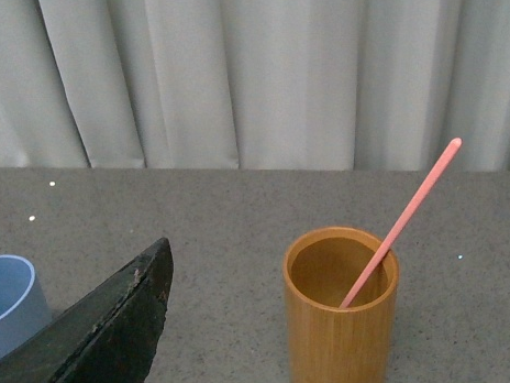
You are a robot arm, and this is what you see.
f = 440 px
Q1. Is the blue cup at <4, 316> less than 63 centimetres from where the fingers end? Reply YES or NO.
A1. YES.

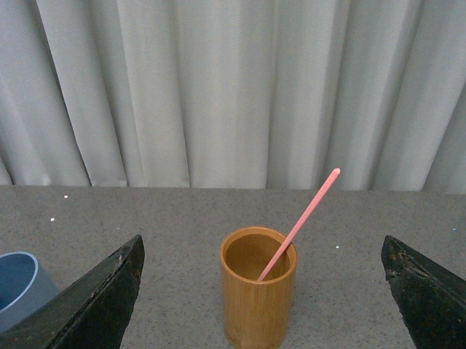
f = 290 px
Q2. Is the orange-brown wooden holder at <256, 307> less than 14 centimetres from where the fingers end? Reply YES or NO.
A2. NO.

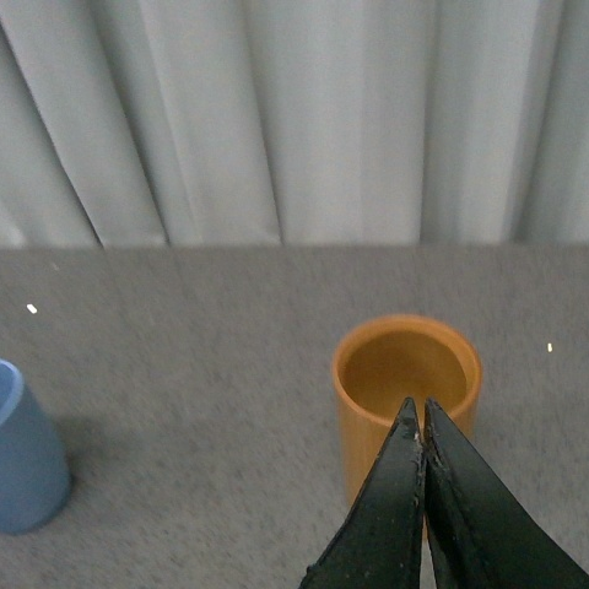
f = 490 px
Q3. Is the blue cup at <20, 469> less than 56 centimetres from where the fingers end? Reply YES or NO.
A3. YES.

